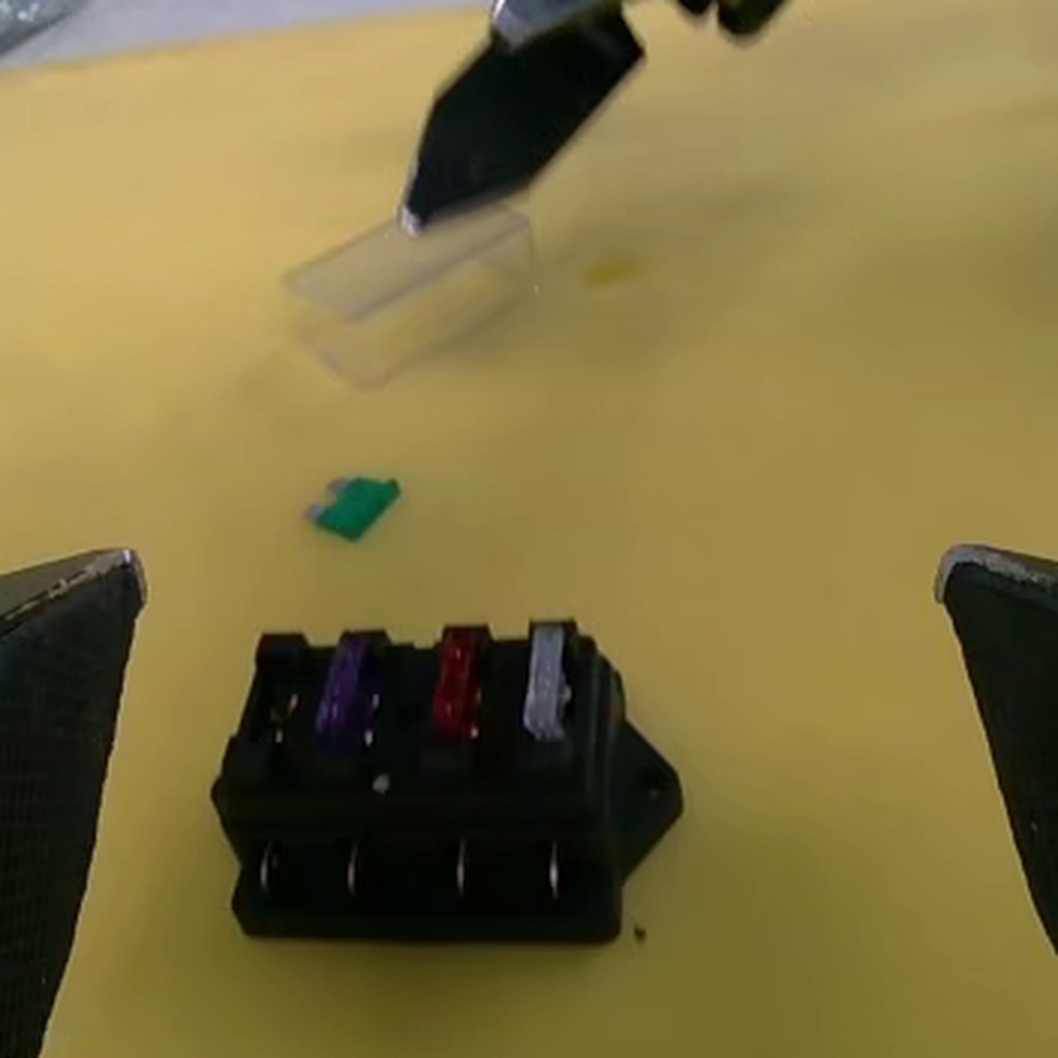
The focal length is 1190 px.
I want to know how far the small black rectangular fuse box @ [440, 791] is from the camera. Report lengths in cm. 17.5 centimeters
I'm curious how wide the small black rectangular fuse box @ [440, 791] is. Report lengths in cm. 4.8 centimeters
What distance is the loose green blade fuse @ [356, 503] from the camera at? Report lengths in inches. 10.9 inches
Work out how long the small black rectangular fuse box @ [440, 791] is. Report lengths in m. 0.076 meters
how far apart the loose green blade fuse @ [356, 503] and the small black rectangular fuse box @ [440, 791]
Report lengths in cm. 11.2 centimeters
